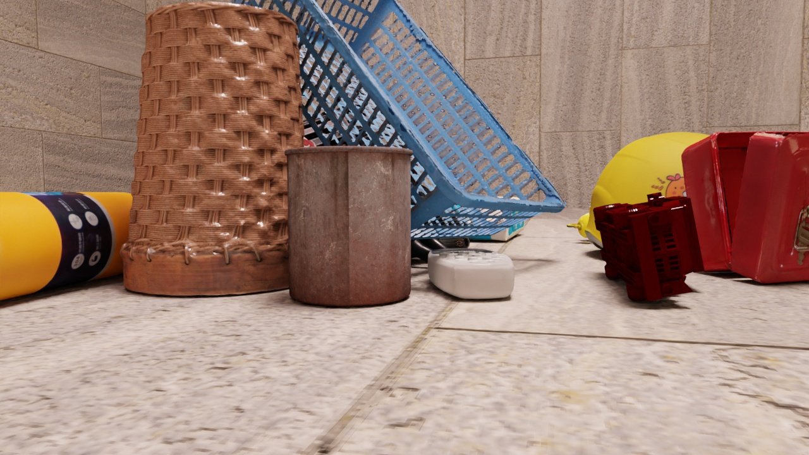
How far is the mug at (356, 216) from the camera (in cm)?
42.7
